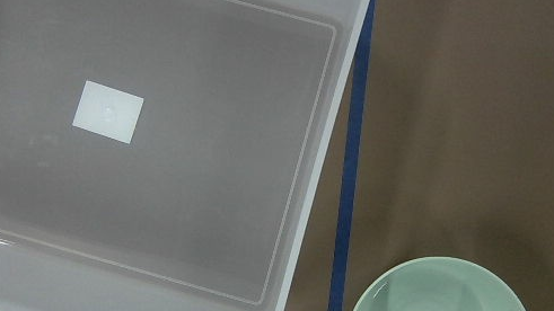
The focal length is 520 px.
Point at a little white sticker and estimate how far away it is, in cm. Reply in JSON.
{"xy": [107, 112], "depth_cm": 38.4}
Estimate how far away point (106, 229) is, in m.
0.383
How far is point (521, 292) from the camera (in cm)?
37.4
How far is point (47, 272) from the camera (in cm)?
37.1
